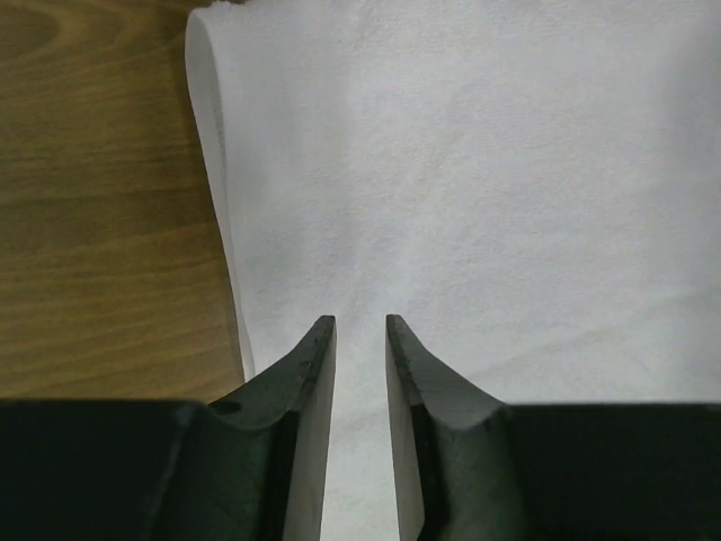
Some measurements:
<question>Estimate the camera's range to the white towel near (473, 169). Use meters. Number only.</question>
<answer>0.216</answer>
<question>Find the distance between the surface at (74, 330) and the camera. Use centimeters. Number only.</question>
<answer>18.8</answer>
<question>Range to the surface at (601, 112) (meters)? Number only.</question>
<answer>0.226</answer>
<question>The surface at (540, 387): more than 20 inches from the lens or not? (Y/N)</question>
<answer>N</answer>
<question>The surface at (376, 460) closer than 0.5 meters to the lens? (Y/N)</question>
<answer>Y</answer>
